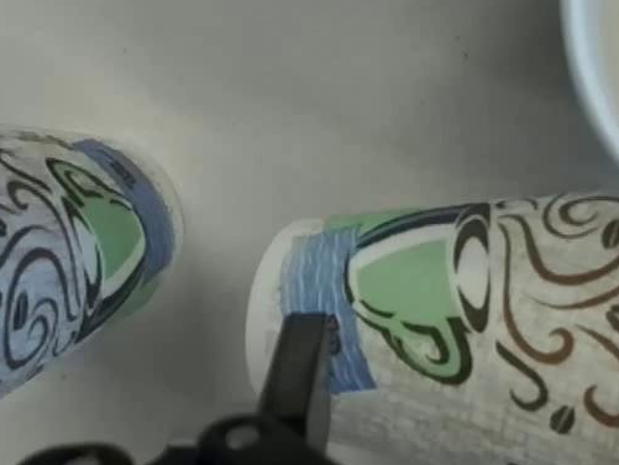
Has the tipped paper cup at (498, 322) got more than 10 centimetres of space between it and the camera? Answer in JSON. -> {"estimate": true}
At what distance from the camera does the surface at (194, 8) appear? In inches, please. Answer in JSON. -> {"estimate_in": 11.5}
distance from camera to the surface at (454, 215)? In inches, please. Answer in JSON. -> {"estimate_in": 9.0}
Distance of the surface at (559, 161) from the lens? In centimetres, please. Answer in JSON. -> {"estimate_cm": 26.0}
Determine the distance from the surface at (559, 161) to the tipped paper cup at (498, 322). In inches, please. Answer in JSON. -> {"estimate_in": 3.0}
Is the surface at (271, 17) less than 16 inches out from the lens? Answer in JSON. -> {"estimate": true}
